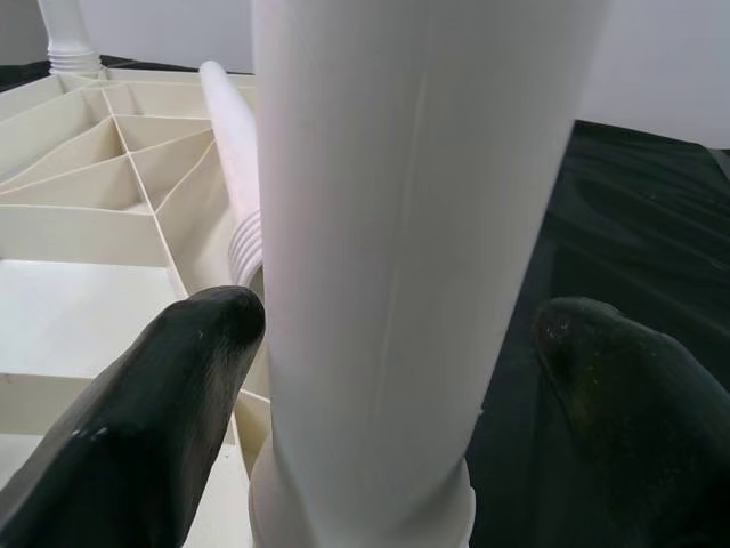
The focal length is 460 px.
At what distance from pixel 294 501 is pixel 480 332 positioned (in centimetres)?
4.9

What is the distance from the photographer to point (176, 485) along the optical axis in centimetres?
6.3

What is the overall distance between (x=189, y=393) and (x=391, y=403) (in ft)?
0.10

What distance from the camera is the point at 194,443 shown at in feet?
0.22

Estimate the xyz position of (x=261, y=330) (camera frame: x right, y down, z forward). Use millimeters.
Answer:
(-23, 14, 103)

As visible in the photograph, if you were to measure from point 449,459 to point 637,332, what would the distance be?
3.8 centimetres

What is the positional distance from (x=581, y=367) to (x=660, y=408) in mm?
17

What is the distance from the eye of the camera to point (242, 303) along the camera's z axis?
0.09m

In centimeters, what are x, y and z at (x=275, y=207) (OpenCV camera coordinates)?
(-1.2, -0.8, 6.4)

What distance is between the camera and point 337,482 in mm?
77

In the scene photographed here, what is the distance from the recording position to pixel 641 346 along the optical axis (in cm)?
7.2

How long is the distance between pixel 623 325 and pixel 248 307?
0.07m

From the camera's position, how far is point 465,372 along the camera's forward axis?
0.07 meters

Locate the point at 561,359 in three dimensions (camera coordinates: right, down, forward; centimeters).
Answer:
(3.7, 1.7, 8.6)

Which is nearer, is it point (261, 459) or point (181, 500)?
point (181, 500)

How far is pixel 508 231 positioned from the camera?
0.190 feet

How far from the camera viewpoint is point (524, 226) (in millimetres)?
59

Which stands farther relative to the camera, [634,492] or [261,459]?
[261,459]

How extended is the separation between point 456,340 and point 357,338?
0.045ft

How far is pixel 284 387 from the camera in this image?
7.4cm
